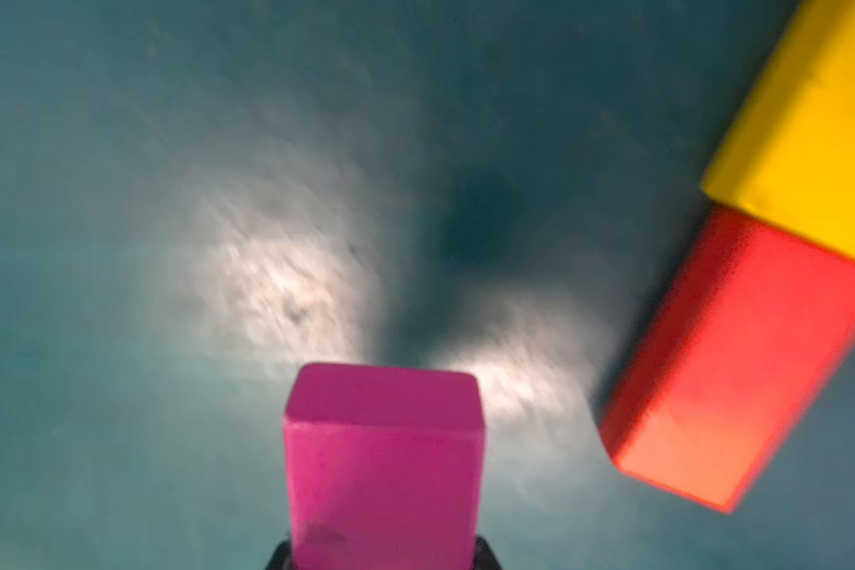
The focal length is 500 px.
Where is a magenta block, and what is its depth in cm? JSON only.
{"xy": [382, 433], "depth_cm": 7.0}
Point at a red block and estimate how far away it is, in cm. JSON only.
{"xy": [766, 309], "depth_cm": 10.3}
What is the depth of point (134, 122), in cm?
12.0
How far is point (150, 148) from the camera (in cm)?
12.2
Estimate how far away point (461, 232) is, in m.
0.120
